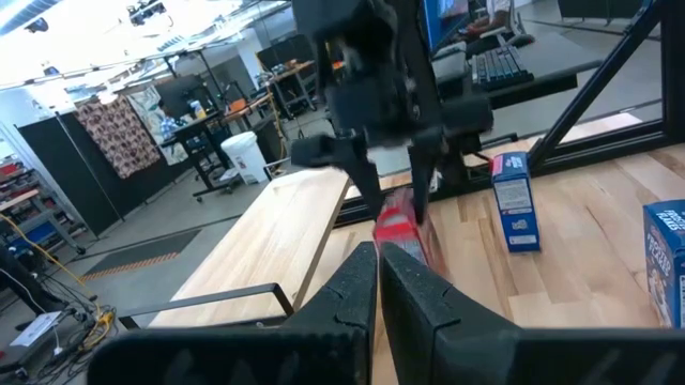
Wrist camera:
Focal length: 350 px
How far forward until the jaws are level with the red box near column 398, row 230?
(a) 0.171 meters
(b) 0.249 meters
(a)
Where's the red box near column 398, row 230 relative to the claw, left or right?
(a) left
(b) right
(b)
How far do the fingertips need to slide left or right to match up with the blue cereal box near column 665, row 213?
(a) 0.256 meters right
(b) 0.256 meters left
(a)
Measured only along the gripper's pointing direction, how far away from the fingertips is the blue cereal box near column 665, row 213?
(a) 0.168 meters
(b) 0.090 meters
(a)
